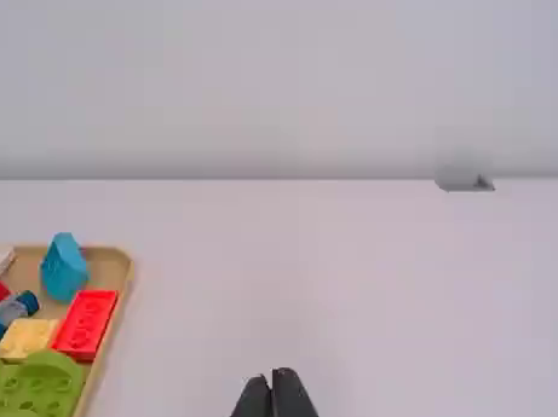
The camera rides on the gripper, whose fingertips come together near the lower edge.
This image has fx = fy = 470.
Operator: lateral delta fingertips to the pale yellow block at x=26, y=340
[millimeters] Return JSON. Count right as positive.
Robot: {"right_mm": -167}
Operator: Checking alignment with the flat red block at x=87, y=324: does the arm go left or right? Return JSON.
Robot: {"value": "left"}
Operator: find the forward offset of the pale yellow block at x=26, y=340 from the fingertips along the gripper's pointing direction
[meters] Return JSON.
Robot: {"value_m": 0.184}
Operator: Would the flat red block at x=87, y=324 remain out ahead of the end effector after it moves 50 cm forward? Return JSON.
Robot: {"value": false}
